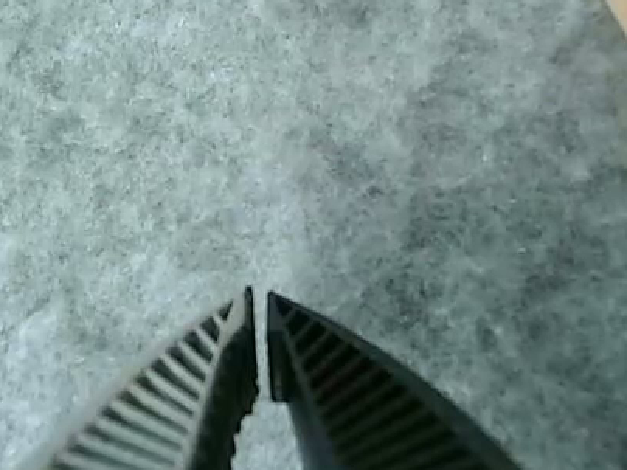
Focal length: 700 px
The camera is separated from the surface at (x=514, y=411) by 136 mm.
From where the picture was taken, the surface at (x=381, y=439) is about 93 mm away.
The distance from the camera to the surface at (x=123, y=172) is 169 mm.
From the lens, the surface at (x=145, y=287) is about 165 mm away.
